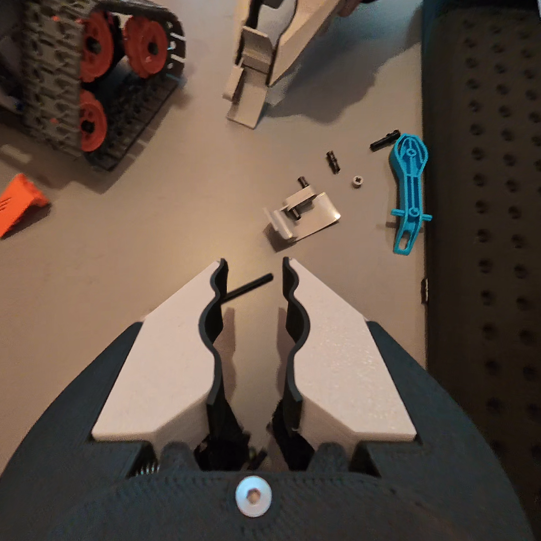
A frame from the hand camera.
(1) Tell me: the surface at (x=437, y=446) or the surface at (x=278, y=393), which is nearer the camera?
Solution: Going with the surface at (x=437, y=446).
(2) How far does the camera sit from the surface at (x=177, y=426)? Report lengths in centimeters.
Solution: I'd say 6.1 cm.
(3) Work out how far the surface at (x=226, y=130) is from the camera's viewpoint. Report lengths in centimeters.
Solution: 23.7 cm.
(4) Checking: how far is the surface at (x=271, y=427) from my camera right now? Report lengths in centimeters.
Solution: I'd estimate 17.2 cm.
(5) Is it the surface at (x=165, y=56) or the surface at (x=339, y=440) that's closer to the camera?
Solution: It looks like the surface at (x=339, y=440) is nearer.
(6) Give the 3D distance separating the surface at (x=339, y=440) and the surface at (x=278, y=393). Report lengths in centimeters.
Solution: 12.4 cm
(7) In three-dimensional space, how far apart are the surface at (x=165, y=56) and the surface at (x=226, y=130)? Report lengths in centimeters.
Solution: Roughly 7.2 cm in a straight line.
